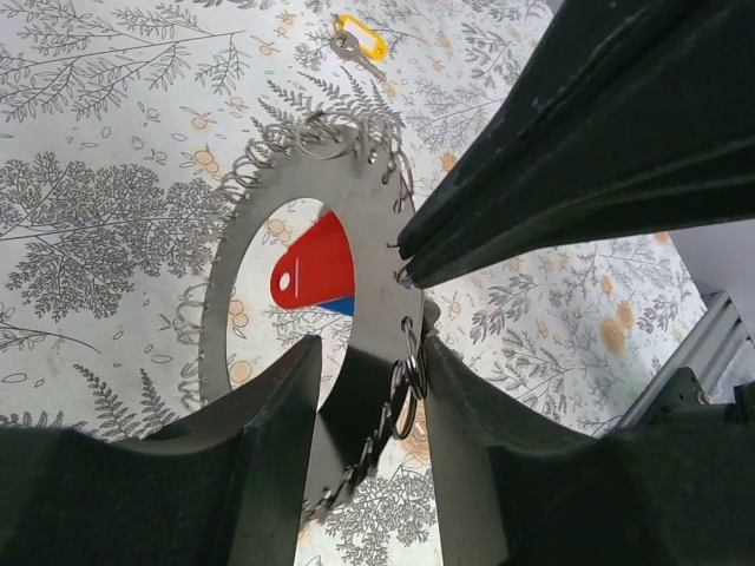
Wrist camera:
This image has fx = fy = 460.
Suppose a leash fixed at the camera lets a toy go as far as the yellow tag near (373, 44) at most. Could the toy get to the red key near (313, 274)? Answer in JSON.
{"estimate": "yes"}
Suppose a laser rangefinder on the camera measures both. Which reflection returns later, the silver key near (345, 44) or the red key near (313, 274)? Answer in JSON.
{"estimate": "the silver key"}
